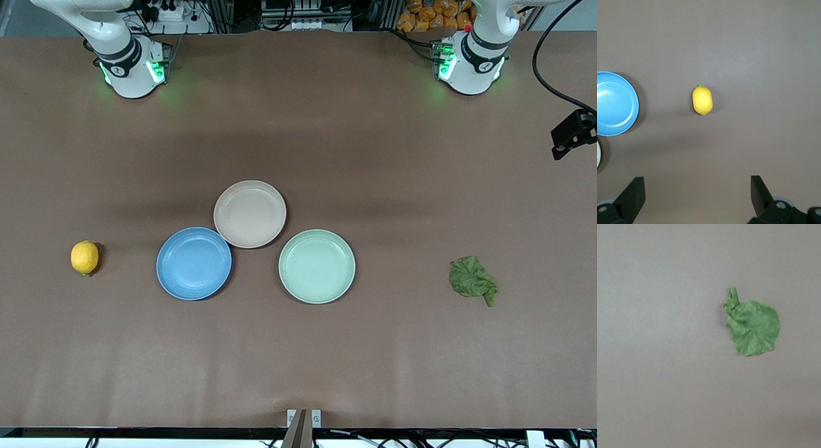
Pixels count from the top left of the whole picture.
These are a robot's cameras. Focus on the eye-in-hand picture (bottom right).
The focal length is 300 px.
Is the lettuce @ (752, 326) more than 70 mm in width? Reply YES or NO. YES
